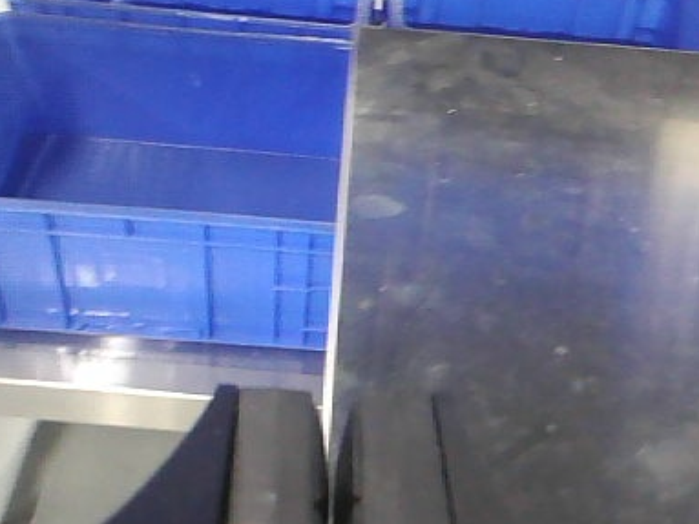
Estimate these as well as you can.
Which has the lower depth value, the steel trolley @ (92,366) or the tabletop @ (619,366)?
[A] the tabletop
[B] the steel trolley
[A] the tabletop
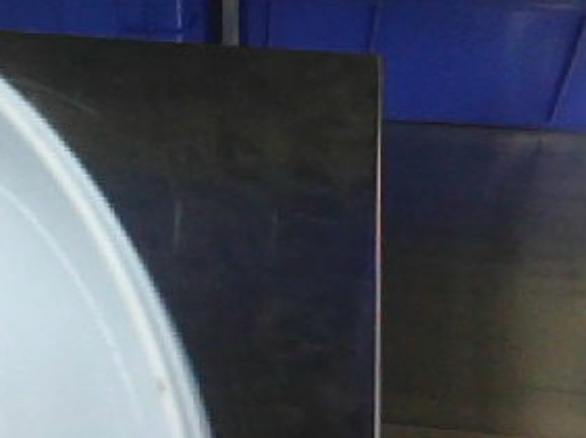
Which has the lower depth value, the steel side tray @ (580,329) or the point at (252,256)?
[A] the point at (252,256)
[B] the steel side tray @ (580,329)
[A] the point at (252,256)
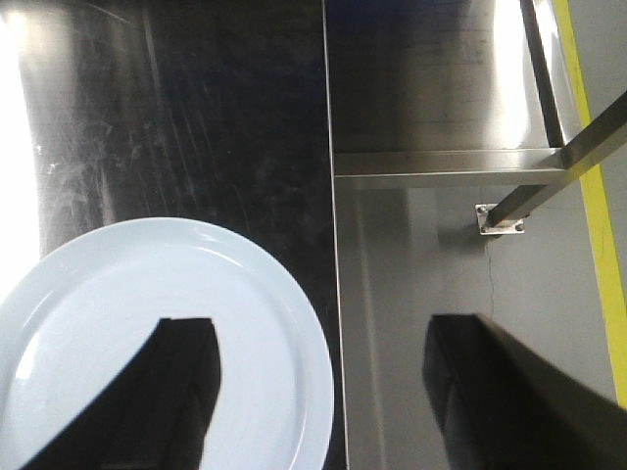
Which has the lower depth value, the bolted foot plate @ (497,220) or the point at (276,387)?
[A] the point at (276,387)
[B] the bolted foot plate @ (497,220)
[A] the point at (276,387)
